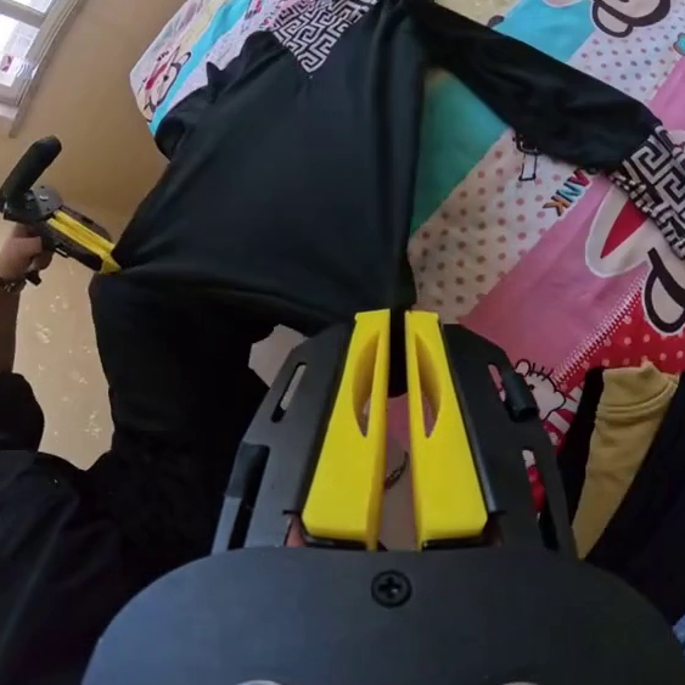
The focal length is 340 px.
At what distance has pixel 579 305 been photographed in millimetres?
265

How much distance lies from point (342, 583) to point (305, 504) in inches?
0.82

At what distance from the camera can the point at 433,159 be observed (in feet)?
1.08

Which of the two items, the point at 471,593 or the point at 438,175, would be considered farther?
the point at 438,175

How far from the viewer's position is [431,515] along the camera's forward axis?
0.200ft

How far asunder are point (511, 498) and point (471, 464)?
12mm

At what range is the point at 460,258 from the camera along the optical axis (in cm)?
32.2

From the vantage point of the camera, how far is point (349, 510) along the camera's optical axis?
2.51 inches

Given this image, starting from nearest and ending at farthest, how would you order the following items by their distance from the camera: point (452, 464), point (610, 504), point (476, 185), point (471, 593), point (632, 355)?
point (471, 593) → point (452, 464) → point (610, 504) → point (632, 355) → point (476, 185)

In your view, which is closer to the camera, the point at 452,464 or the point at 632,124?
the point at 452,464

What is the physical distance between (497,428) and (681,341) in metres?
0.32

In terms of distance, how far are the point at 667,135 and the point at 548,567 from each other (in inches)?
16.35

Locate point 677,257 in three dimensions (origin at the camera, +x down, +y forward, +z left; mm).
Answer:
(-78, 214, -315)

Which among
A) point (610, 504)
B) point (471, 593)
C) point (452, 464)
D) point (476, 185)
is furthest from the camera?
point (476, 185)

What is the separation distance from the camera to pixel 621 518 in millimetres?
178

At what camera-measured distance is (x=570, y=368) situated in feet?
0.89

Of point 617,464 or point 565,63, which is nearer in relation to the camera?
point 617,464

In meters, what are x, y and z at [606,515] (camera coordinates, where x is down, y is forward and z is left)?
(0.137, 0.190, -0.196)

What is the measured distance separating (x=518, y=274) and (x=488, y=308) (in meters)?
0.04

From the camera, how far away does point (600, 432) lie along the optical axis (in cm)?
20.8

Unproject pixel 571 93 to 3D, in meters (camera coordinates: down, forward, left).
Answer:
(-0.265, 0.244, -0.235)

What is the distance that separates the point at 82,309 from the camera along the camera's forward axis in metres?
0.97

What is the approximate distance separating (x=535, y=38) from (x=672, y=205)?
256mm
